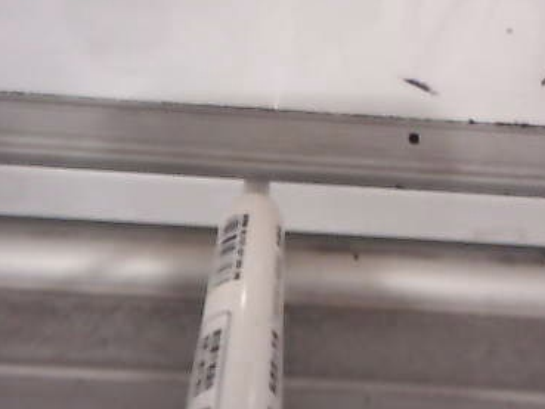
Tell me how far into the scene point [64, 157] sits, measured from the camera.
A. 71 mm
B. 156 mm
B. 156 mm
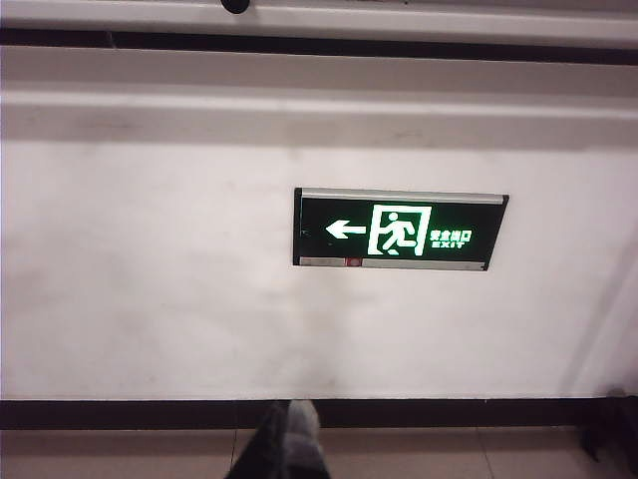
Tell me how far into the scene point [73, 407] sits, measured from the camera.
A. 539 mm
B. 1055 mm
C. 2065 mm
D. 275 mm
B. 1055 mm
